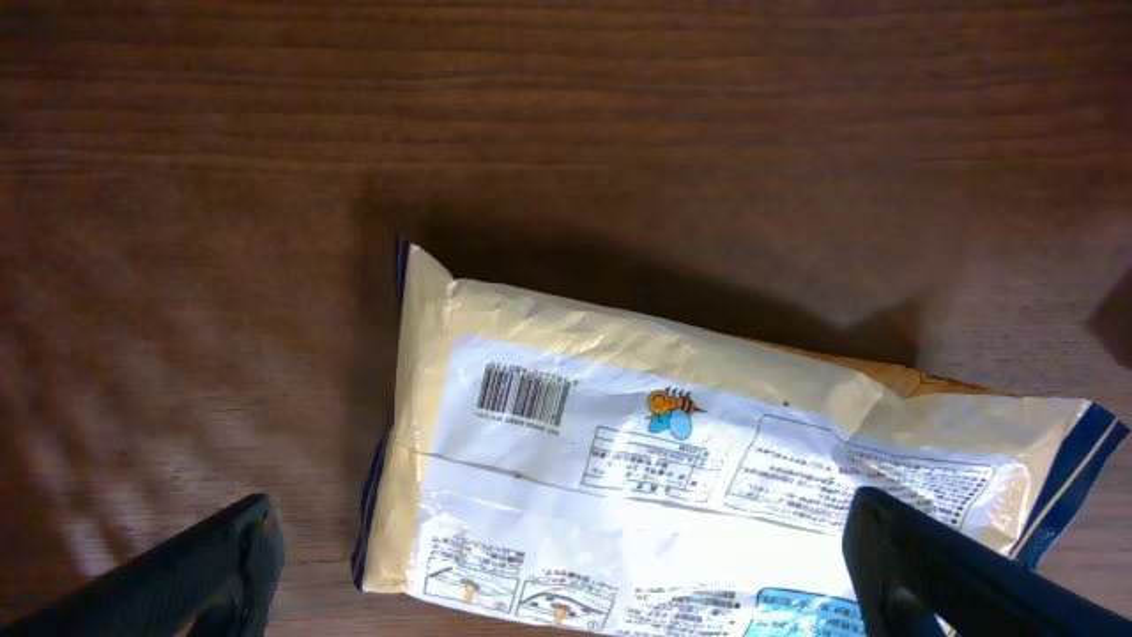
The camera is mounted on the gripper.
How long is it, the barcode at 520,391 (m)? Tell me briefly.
close to 0.024 m
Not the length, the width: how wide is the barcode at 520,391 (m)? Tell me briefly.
Best guess: 0.014 m.
